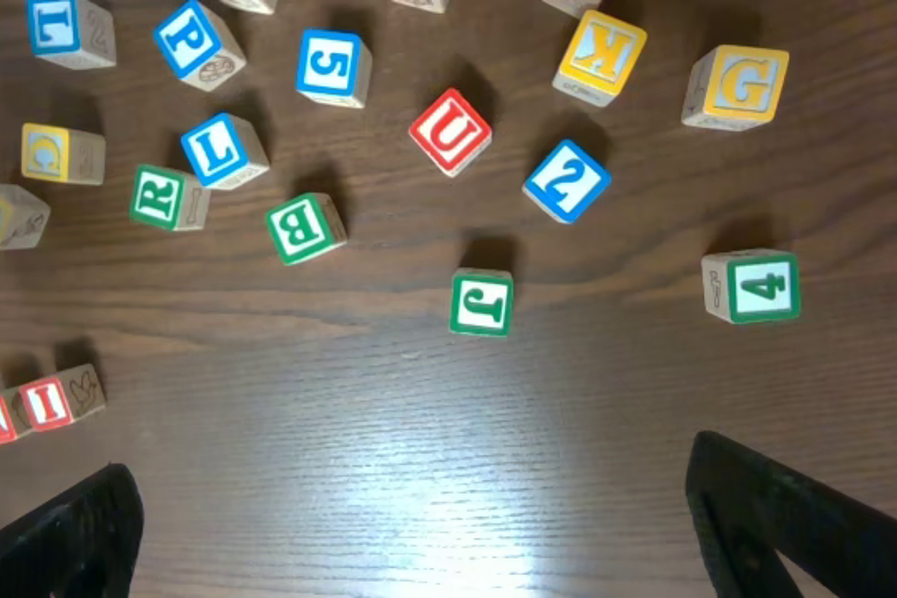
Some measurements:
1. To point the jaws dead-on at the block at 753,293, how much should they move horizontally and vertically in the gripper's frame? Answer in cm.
The in-plane displacement from the gripper axis to the block at 753,293 amounts to 16.6 centimetres to the right and 3.1 centimetres down.
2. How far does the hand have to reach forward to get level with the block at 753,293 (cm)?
Approx. 15.7 centimetres.
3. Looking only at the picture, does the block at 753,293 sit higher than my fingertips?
Yes.
